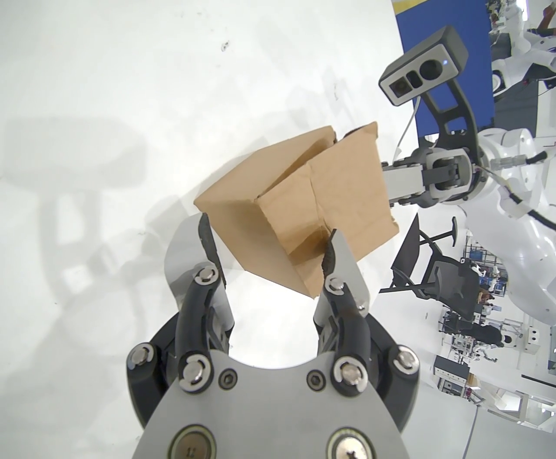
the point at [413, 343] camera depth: 3.612 m
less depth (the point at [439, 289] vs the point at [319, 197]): The point at [319, 197]
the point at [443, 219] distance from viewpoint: 4.040 m
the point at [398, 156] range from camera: 0.421 m
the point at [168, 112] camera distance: 0.140 m
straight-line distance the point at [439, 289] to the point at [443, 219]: 3.936 m
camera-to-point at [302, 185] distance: 0.114 m
